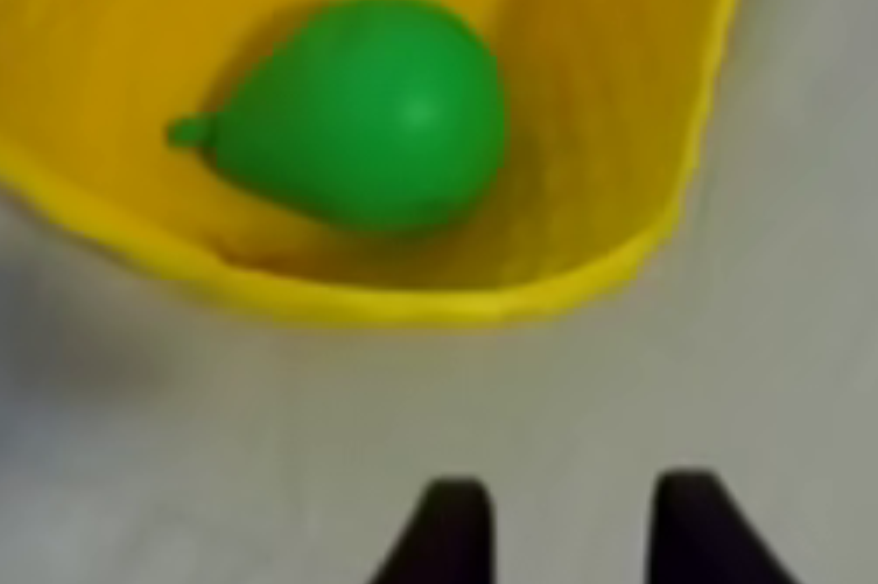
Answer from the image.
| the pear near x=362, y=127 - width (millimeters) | 71 |
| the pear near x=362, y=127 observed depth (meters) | 0.357 |
